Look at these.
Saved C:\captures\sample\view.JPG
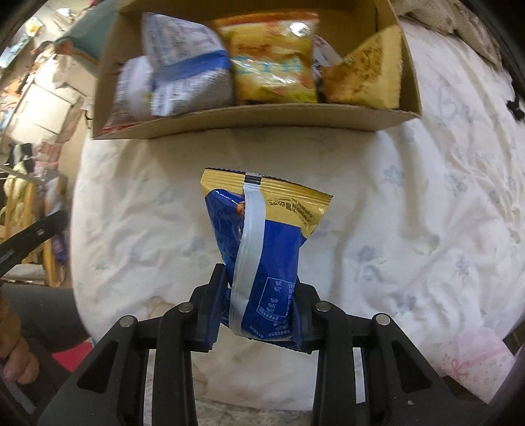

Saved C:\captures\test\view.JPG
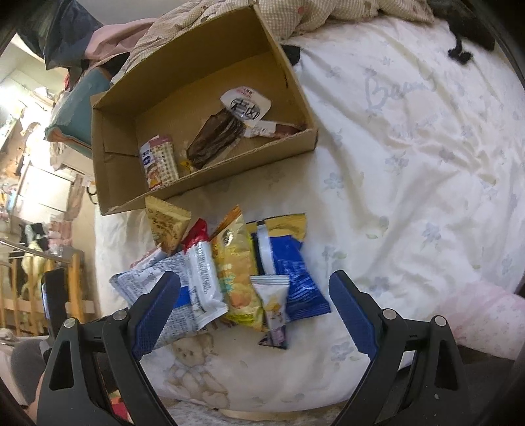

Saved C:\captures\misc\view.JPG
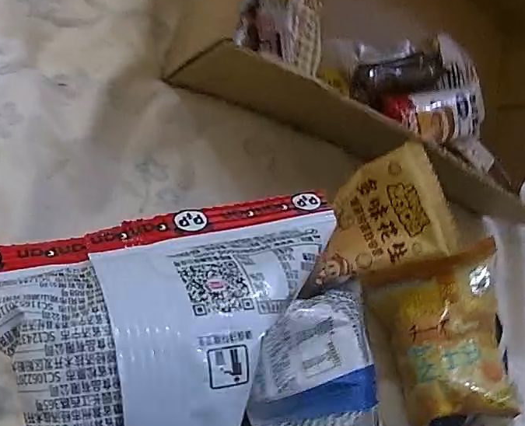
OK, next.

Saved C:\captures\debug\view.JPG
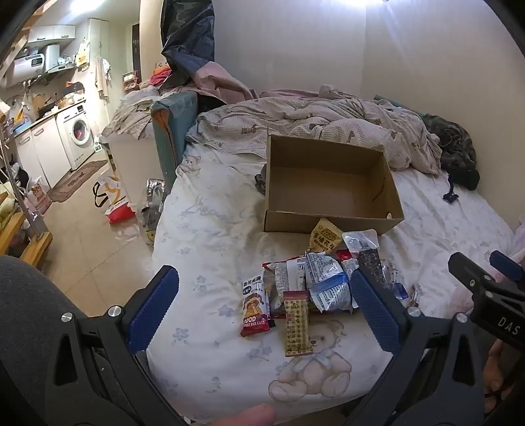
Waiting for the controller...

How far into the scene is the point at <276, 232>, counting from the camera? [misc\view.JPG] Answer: 114mm
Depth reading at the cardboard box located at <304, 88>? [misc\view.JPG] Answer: 203mm
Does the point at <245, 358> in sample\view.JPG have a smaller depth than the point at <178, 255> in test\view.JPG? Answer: Yes
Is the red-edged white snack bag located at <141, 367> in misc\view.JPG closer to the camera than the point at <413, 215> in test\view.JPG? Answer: Yes
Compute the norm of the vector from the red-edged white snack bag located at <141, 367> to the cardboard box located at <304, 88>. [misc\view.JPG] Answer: 154mm
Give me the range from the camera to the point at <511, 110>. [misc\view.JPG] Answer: 369mm
